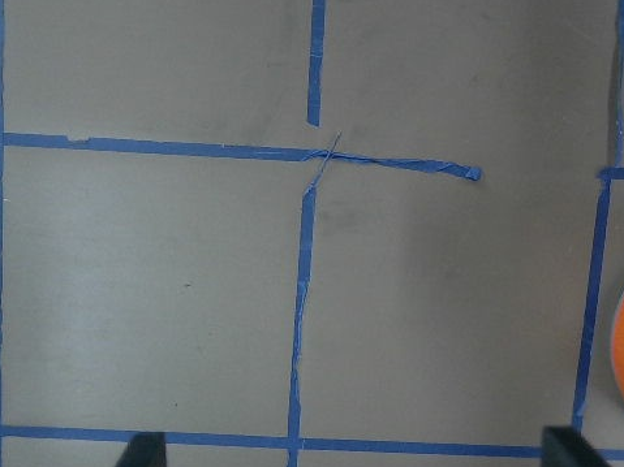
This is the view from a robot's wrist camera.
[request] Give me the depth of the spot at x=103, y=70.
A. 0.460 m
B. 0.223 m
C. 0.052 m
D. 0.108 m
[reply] A
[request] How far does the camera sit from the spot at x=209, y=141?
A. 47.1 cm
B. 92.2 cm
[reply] A
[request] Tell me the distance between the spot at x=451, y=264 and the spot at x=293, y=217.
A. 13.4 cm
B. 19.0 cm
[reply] A
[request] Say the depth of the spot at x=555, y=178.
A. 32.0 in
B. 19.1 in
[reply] B
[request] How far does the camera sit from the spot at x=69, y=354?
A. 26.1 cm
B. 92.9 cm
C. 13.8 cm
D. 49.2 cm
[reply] D
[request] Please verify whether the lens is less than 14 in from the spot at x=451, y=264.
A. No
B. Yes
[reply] A
